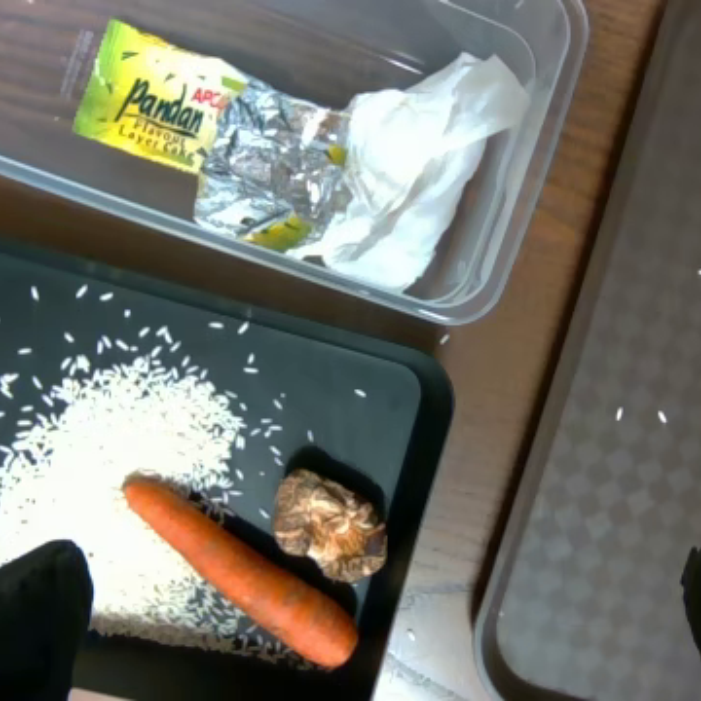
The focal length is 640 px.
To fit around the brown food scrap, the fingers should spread 3.8 cm.
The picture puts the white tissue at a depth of 28.5 cm.
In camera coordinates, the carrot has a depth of 30.4 cm.
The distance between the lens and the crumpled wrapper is 29.3 cm.
